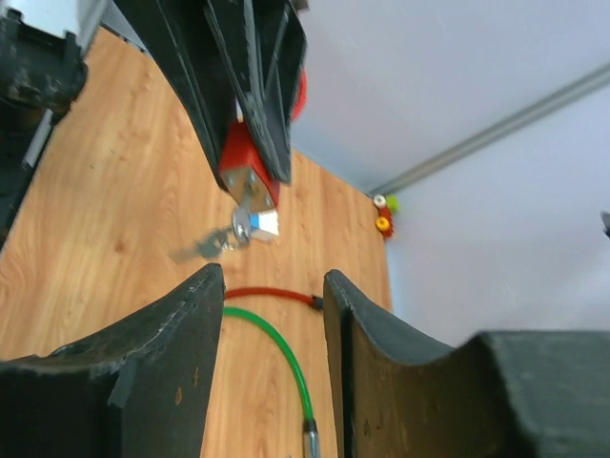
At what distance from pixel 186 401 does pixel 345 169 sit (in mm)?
929

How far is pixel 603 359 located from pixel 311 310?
687mm

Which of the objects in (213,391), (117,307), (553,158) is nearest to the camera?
(117,307)

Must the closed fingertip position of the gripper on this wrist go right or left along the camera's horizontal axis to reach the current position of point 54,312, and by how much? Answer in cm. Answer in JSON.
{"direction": "left", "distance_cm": 25.3}

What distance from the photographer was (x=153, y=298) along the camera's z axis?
1.670 ft

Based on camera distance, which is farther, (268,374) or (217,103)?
(268,374)

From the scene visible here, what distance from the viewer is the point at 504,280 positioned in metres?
0.77

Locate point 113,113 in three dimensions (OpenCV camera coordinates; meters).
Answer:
(-0.273, -0.165, 0.568)

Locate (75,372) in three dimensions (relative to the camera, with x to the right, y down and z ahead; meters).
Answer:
(-0.027, 0.017, 0.047)

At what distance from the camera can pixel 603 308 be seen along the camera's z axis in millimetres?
648

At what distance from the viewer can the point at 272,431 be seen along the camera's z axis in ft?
1.83

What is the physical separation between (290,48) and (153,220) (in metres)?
0.41

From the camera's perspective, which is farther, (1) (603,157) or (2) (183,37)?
(1) (603,157)

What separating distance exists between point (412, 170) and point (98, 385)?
1.00m

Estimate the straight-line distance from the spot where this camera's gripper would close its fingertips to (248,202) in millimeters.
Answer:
45

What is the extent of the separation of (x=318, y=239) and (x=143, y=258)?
368 millimetres

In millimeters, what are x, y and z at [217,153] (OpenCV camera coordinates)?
(-38, -33, 176)

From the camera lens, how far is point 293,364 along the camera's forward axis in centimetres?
62.6

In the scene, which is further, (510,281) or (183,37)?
(510,281)

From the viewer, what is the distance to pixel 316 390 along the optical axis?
64.9 cm

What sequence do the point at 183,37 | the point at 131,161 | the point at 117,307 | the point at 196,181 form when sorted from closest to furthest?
the point at 183,37 → the point at 117,307 → the point at 131,161 → the point at 196,181

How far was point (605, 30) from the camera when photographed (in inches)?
27.79

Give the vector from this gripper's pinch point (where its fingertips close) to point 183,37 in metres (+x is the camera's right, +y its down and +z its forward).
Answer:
(-0.036, -0.092, 0.008)

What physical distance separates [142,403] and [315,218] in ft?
2.48

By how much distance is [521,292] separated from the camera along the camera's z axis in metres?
0.74

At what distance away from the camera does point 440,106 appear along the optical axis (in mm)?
839

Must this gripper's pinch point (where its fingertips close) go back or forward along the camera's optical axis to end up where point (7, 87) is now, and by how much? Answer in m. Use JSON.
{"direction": "forward", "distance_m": 0.206}
